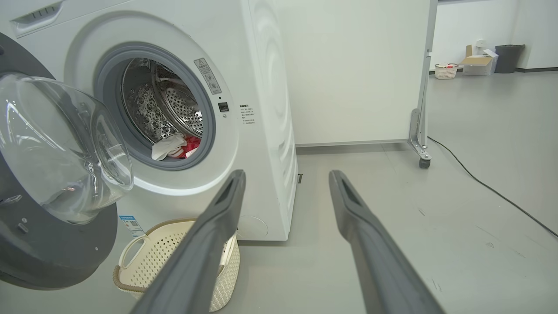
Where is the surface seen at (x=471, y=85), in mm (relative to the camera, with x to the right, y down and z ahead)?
(1754, -627, 1898)

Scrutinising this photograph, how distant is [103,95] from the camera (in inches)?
19.93

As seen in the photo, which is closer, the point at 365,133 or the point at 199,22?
the point at 199,22

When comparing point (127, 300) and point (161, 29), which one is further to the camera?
point (127, 300)

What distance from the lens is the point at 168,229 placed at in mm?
621

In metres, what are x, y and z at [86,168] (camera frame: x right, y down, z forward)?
(-0.334, 0.023, 0.365)

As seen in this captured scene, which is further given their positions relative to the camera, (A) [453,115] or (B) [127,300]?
(A) [453,115]

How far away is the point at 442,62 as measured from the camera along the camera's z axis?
2.386 metres

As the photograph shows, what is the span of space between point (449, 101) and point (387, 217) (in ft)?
4.785

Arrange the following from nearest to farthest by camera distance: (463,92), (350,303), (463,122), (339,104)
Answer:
(350,303), (339,104), (463,122), (463,92)

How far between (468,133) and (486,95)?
860mm

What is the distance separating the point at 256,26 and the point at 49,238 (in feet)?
1.531

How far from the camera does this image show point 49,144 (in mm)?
312

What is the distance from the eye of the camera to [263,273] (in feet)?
1.911

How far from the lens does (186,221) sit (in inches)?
24.35

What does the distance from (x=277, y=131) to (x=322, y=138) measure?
56.1 cm

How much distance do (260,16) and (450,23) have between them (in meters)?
2.760

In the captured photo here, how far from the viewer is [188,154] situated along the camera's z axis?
0.555 m

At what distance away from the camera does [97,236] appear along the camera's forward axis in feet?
1.214

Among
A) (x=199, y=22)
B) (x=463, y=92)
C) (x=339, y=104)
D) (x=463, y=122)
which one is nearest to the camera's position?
(x=199, y=22)

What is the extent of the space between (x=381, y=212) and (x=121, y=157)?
2.522 ft

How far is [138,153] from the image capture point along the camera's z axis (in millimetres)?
573

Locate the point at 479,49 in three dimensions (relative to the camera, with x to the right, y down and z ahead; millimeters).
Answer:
(2178, -1136, 2238)
